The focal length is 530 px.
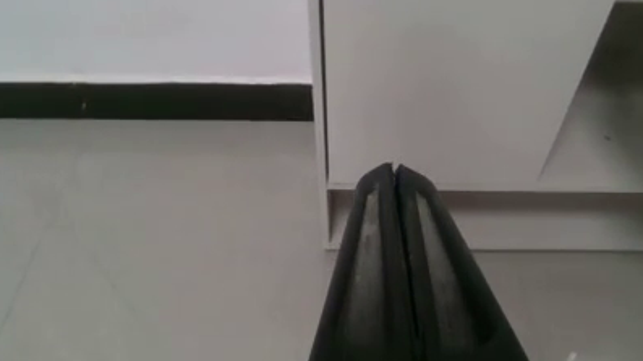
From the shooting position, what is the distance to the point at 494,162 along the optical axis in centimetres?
52.4

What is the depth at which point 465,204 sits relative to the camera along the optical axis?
0.661 metres

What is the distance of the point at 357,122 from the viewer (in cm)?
48.5

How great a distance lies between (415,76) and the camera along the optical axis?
44.5 cm

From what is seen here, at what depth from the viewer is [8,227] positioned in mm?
695

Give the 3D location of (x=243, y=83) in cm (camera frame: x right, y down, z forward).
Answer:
(-10.9, -13.5, 74.9)

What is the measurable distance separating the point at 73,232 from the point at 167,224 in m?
0.118

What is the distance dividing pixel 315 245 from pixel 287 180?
107mm

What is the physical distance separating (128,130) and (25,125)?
0.509 feet

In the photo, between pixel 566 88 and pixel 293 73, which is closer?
pixel 566 88

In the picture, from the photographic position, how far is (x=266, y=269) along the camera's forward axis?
0.650 meters

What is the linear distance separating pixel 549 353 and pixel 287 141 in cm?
44.0

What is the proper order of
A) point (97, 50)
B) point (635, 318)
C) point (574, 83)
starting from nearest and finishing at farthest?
point (574, 83), point (635, 318), point (97, 50)

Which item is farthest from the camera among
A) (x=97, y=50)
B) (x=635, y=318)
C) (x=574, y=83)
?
(x=97, y=50)

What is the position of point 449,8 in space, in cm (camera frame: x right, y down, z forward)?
(9.6, -12.9, 39.8)

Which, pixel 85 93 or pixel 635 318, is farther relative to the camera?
pixel 85 93

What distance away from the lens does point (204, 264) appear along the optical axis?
2.149ft

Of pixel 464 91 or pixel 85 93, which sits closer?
pixel 464 91

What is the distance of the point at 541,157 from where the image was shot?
51.9cm

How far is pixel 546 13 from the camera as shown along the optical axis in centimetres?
40.0

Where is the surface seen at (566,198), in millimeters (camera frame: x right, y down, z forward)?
(315, 23, 664)

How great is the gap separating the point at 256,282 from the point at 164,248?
0.128 metres

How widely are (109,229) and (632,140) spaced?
64.4 centimetres
